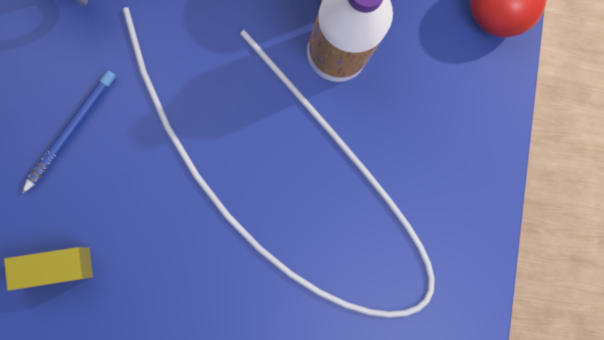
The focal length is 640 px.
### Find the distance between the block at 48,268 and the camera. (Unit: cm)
around 56.0 cm

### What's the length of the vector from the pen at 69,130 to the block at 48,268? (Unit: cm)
around 13.3 cm

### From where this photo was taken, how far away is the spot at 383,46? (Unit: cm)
around 66.1 cm

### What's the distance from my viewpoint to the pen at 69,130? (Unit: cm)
around 60.9 cm

